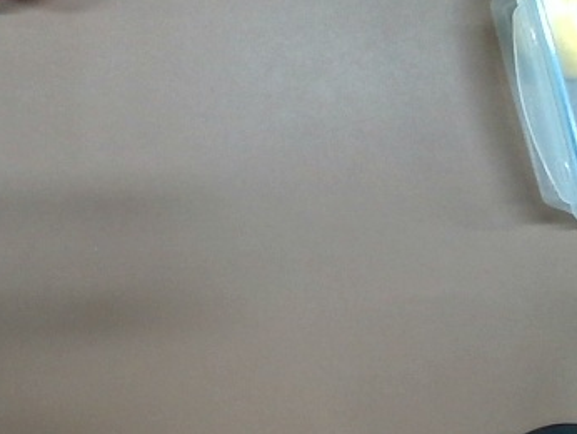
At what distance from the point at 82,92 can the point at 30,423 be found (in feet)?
0.97

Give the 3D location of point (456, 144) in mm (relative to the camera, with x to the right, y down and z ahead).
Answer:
(138, -60, 563)

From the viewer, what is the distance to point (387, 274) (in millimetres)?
573

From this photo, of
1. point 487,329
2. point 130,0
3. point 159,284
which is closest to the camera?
point 130,0

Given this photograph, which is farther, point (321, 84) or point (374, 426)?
point (374, 426)

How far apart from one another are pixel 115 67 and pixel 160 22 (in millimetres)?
51

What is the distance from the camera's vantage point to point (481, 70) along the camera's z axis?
55.7cm

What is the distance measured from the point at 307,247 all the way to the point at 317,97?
126 millimetres

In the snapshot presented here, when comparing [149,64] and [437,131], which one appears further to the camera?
[437,131]

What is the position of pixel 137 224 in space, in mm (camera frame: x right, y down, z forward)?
(-129, 6, 539)

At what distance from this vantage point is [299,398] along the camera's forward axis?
579 millimetres

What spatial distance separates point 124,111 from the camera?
0.52m

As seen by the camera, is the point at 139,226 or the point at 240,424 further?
the point at 240,424

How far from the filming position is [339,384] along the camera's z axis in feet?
1.91

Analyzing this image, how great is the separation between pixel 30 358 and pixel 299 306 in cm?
24.1

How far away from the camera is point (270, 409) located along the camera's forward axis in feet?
1.89

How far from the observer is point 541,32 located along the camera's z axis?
0.50 m

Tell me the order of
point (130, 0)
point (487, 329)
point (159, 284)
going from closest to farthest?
point (130, 0), point (159, 284), point (487, 329)

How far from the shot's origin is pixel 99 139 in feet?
1.72

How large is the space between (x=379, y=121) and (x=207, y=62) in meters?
0.15

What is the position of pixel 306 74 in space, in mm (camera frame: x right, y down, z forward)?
(13, -117, 540)

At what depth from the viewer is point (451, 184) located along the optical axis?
0.57 m

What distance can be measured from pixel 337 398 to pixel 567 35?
348mm
